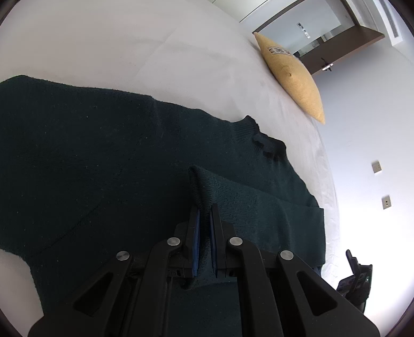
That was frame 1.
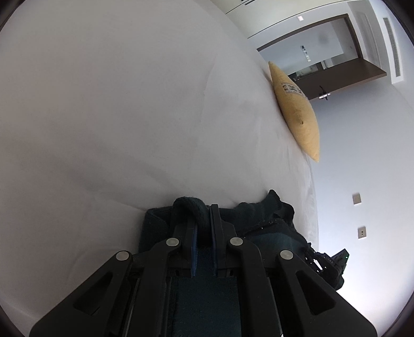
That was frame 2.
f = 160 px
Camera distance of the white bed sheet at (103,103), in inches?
The camera is 3.9 inches from the white bed sheet at (103,103).
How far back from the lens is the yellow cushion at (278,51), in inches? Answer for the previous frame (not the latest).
21.6 inches from the camera.
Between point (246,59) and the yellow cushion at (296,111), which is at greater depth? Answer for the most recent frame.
The yellow cushion at (296,111) is farther.
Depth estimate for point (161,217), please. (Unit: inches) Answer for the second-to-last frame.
Approximately 5.3 inches.
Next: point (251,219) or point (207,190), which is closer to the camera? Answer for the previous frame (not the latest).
Closer: point (207,190)
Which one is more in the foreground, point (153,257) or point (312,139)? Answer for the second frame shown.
Point (153,257) is closer to the camera.
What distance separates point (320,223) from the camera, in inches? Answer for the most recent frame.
Its depth is about 55.8 inches.
